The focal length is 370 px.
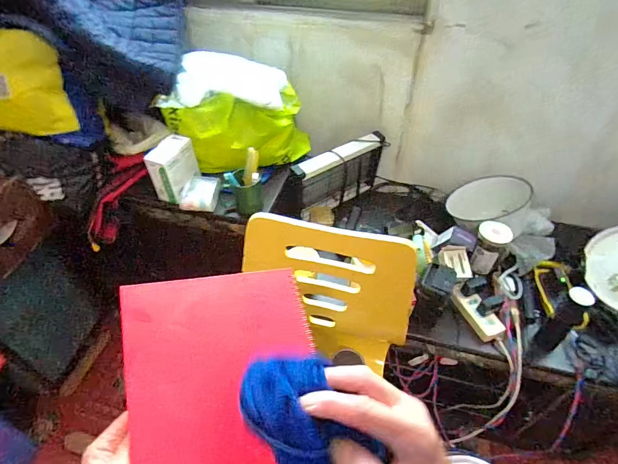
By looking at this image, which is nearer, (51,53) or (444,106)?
(51,53)

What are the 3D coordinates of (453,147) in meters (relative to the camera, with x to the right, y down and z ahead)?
(0.514, -0.300, 1.303)

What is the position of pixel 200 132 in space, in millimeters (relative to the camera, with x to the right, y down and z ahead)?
(-303, -277, 1027)

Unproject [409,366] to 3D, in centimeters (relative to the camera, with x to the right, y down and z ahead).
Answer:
(32.0, 42.8, 117.2)

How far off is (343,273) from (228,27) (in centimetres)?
87.4

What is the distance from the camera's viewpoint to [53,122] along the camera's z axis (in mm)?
1014

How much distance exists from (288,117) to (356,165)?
285 millimetres

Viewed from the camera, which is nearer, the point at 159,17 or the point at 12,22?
the point at 12,22

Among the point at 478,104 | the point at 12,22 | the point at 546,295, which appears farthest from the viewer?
the point at 478,104

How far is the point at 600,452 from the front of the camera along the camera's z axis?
119.9 centimetres

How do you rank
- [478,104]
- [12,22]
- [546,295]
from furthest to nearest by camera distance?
1. [478,104]
2. [546,295]
3. [12,22]

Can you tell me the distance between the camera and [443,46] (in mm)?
1083

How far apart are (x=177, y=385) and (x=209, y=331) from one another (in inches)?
2.43

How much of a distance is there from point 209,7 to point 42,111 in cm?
58.4

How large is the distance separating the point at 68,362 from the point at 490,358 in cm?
145.2

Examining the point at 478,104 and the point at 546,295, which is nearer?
the point at 546,295

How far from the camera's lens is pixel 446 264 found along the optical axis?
104.9cm

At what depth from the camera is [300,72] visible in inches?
48.47

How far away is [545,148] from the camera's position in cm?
122.6

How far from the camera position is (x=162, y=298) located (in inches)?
15.84

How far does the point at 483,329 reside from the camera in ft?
3.227

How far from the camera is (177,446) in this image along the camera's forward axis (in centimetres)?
34.6

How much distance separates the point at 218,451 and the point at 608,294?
1125mm
